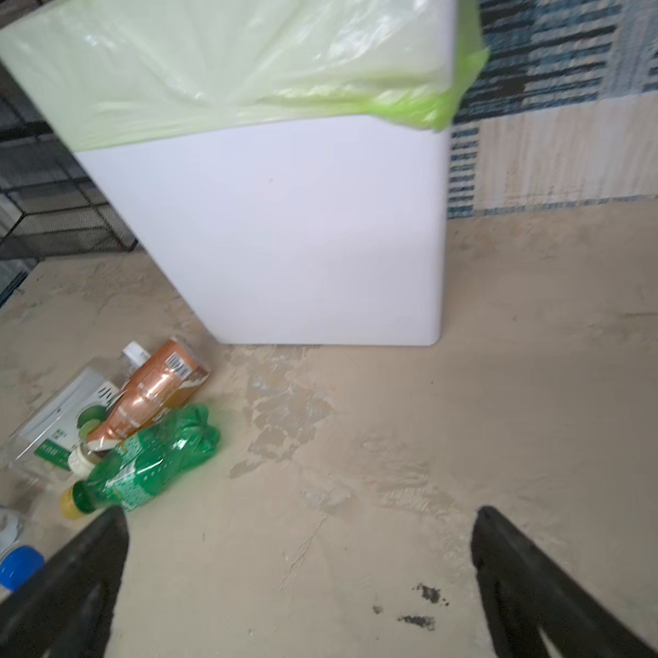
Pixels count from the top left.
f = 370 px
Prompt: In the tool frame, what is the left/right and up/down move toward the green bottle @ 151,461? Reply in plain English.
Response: The sideways and vertical offset from the gripper's axis to the green bottle @ 151,461 is 134 mm to the left and 171 mm down.

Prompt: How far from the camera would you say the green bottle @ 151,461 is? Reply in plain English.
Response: I'd say 340 mm.

